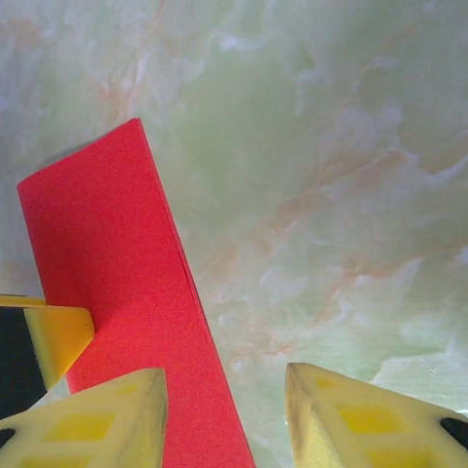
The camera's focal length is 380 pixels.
### L/R offset to the red paper @ <108, 251> from the tips?
5.8 cm to the left

### How far ahead of your fingertips is the red paper @ <108, 251>, counting only the way the gripper faces?
10.3 cm

